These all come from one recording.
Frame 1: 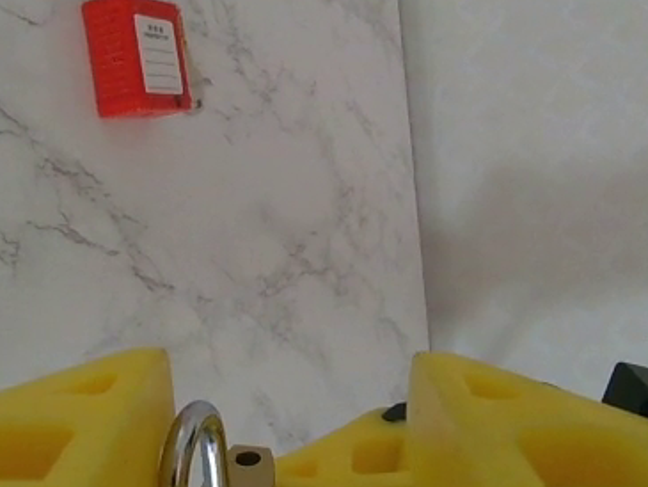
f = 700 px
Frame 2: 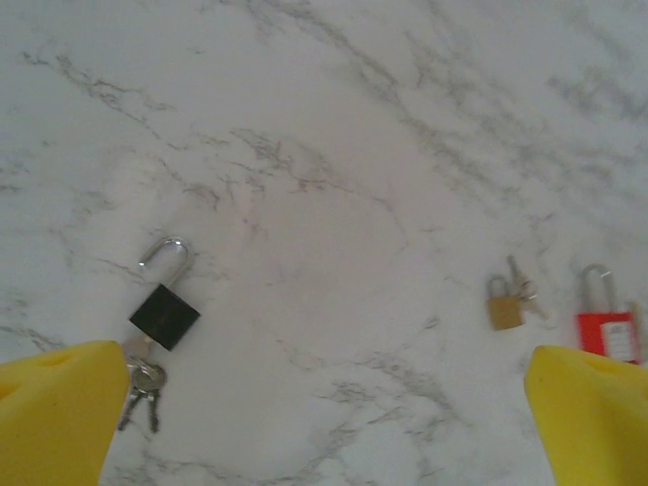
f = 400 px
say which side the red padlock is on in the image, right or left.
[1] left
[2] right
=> [2] right
